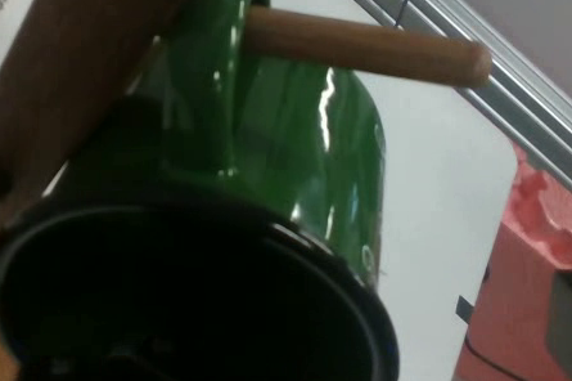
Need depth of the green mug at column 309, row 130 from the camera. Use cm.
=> about 16.9 cm
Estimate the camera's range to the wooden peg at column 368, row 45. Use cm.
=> about 15.0 cm
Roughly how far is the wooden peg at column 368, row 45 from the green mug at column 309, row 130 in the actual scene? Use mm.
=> about 27 mm
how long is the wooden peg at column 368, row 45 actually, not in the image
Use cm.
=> about 4.7 cm
